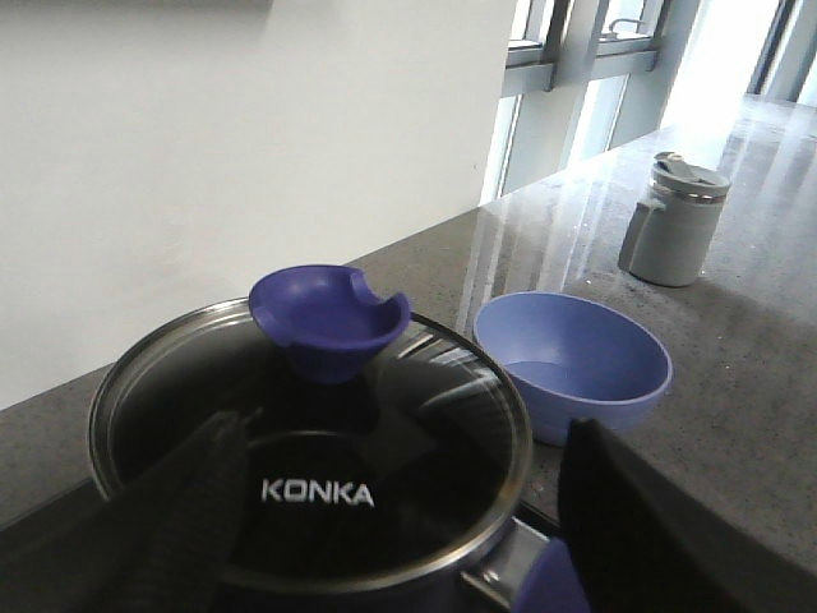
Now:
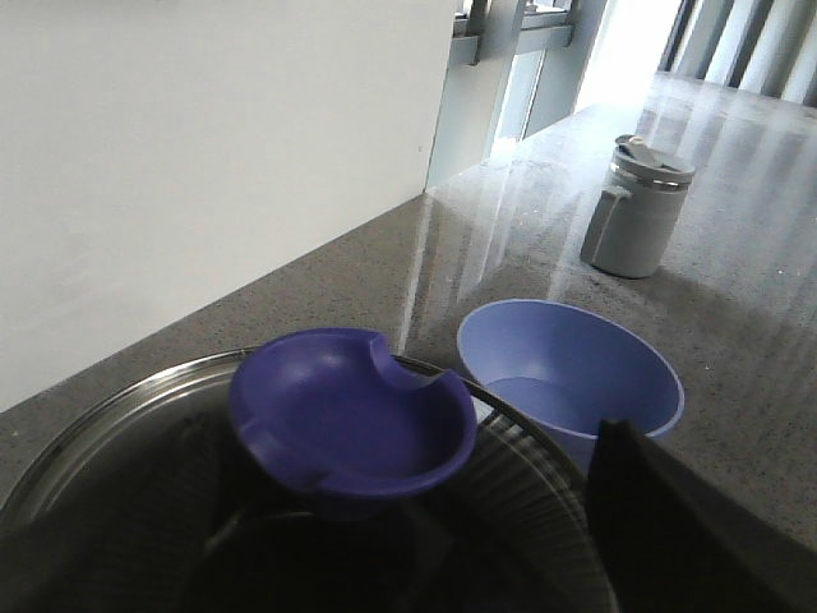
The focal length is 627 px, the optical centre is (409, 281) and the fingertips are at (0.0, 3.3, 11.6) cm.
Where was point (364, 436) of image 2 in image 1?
[331, 327]
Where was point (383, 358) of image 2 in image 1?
[360, 284]
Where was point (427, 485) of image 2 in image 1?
[362, 345]
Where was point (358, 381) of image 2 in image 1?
[340, 298]
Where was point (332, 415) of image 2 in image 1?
[315, 315]
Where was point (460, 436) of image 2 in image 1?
[395, 325]
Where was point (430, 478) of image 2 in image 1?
[365, 341]
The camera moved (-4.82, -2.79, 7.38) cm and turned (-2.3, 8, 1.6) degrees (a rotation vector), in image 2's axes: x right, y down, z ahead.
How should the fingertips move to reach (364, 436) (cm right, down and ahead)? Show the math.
Match in image 1: (331, 327)
Lens distortion: small
With the camera's turn undone = (331, 327) rotated by (2.3, -8, -1.6) degrees = (241, 306)
Disparity in y = 306 − 436 = -130 px
Pixels from centre = 306 − 281 = 25 px
Depth = (focal length × move down − pixels from centre × move ahead) / disparity = (627 × (-2.79) − 25 × 7.38) / (-130) = (-1749.33 − 184.5) / (-130) = -1933.83 / (-130) = 14.9 cm
Right of the camera = (x − centre x) × depth / focal length = (364 − 409) × 14.9 / 627 = -1.1 cm
Down from the camera = (y − centre y) × depth / focal length = (436 − 281) × 14.9 / 627 = 3.7 cm
From the fingertips = (right, down, depth) − fingertips = (-1.1, 3.7, 14.9) − (0.0, 3.3, 11.6) = (-1.1, 0.4, 3.3) cm
If I closed now, would that point be between the fingertips? no
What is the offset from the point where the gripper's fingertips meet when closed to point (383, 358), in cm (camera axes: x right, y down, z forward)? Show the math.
Match in image 1: (360, 284)
Lens distortion: small
With the camera's turn undone = (360, 284) rotated by (2.3, -8, -1.6) degrees = (270, 261)
Disparity in x = 270 − 383 = -113 px
Pixels from centre = 270 − 409 = -139 px
Depth = (focal length × move right − pixels from centre × move ahead) / disparity = (627 × (-4.82) − (-139) × 7.38) / (-113) = (-3022.14 − (-1025.82)) / (-113) = -1996.32 / (-113) = 17.7 cm
Right of the camera = (x − centre x) × depth / focal length = (383 − 409) × 17.7 / 627 = -0.7 cm
Down from the camera = (y − centre y) × depth / focal length = (358 − 281) × 17.7 / 627 = 2.2 cm
From the fingertips = (right, down, depth) − fingertips = (-0.7, 2.2, 17.7) − (0.0, 3.3, 11.6) = (-0.7, -1.1, 6.1) cm
If I closed now, would that point be between the fingertips? no
